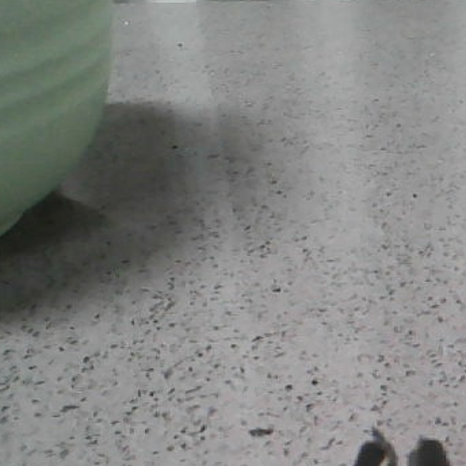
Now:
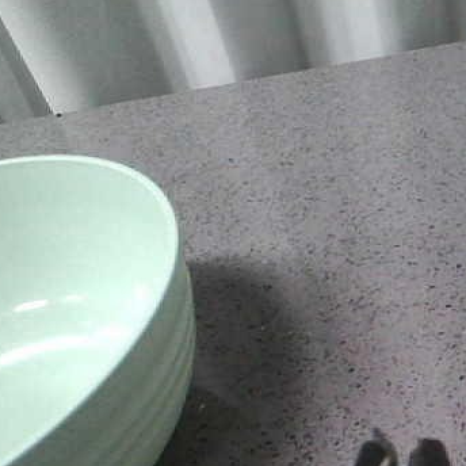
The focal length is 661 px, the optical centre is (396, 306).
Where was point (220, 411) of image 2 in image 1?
[125, 199]
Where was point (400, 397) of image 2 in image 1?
[322, 202]
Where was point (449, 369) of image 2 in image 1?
[376, 187]
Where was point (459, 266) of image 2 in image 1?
[399, 125]
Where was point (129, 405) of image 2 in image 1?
[19, 47]
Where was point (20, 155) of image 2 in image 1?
out of view
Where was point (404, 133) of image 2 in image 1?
[359, 43]
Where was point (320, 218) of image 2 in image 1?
[263, 86]
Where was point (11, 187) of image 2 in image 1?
out of view
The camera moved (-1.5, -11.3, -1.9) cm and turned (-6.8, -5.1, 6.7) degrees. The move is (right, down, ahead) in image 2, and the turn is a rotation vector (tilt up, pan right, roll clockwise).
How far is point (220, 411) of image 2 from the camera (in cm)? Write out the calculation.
Same point in image 1: (125, 199)
Lens distortion: small
Without the rotation = (125, 199) rotated by (6.8, 5.1, -6.7) degrees = (171, 151)
Parallax in y = 151 - 411 = -260 px
Pixels from centre = 151 - 306 = -155 px
Depth = (focal length * move down - pixels from centre * move ahead) / parallax = (661 * (-11.3) - (-155) * (-1.9)) / (-260) = (-7469.3 - 294.5) / (-260) = -7763.8 / (-260) = 29.9 cm
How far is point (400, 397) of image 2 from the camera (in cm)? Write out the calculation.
Same point in image 1: (322, 202)
Lens distortion: small
Without the rotation = (322, 202) rotated by (6.8, 5.1, -6.7) degrees = (363, 127)
Parallax in y = 127 - 397 = -270 px
Pixels from centre = 127 - 306 = -179 px
Depth = (focal length * move down - pixels from centre * move ahead) / parallax = (661 * (-11.3) - (-179) * (-1.9)) / (-270) = (-7469.3 - 340.1) / (-270) = -7809.4 / (-270) = 28.9 cm
